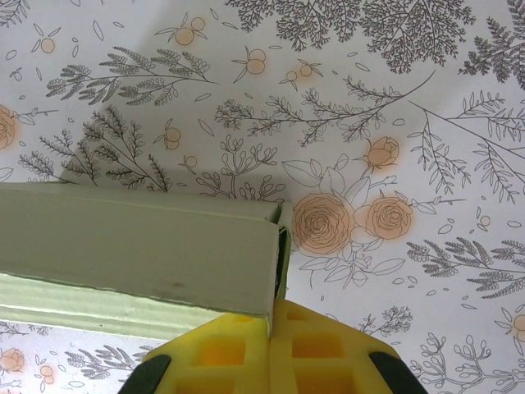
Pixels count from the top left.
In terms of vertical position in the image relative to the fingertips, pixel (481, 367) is further down.
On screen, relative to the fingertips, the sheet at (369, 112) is higher.
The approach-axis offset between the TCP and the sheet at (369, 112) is 12.4 cm.
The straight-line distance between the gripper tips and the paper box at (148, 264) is 3.8 cm.
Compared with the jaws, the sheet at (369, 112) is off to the right.
